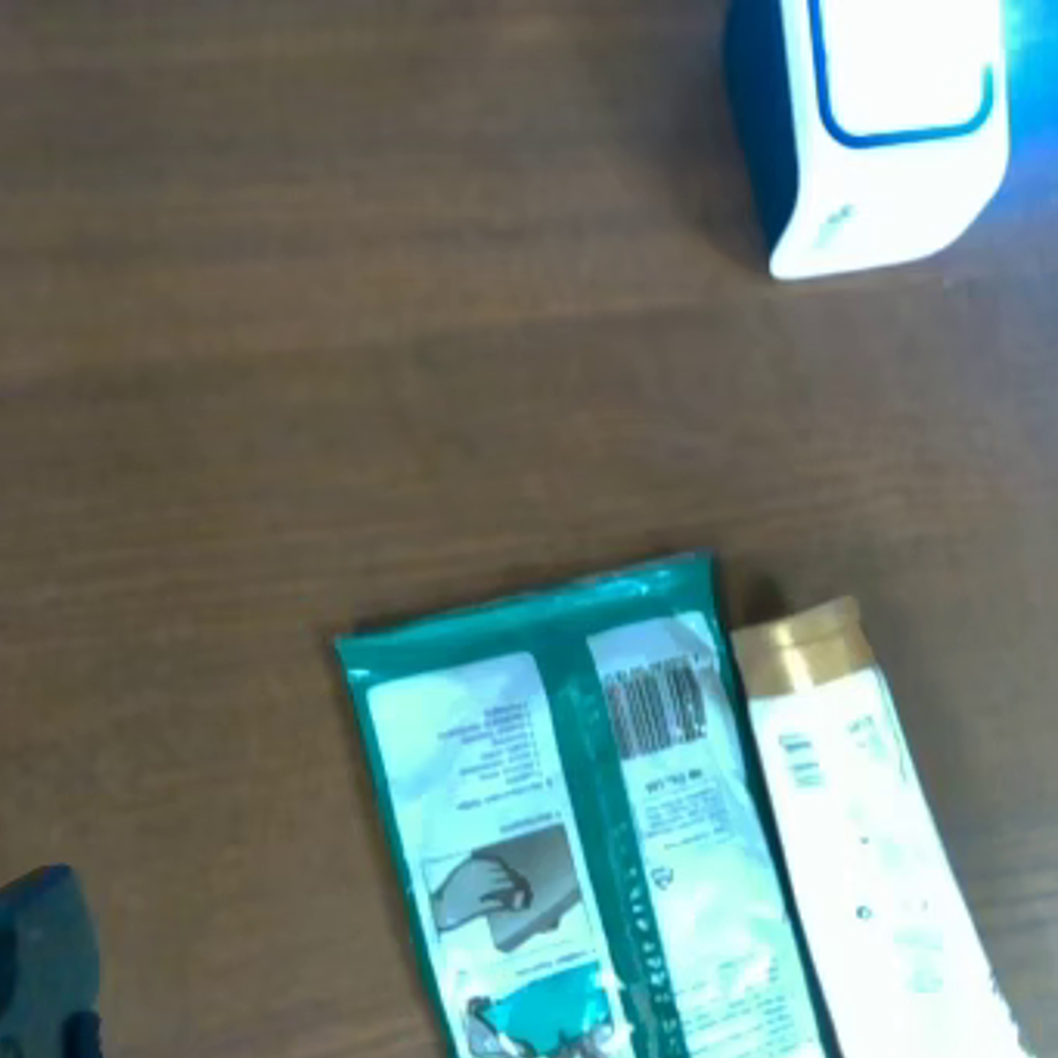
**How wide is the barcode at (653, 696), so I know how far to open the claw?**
3.5 centimetres

